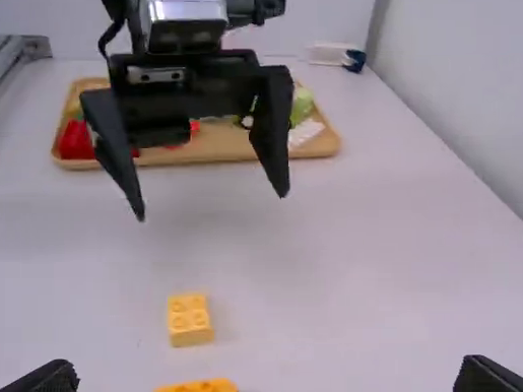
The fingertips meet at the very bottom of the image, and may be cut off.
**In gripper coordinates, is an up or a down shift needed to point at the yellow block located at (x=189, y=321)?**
Down

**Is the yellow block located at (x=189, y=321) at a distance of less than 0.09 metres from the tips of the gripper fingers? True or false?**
False

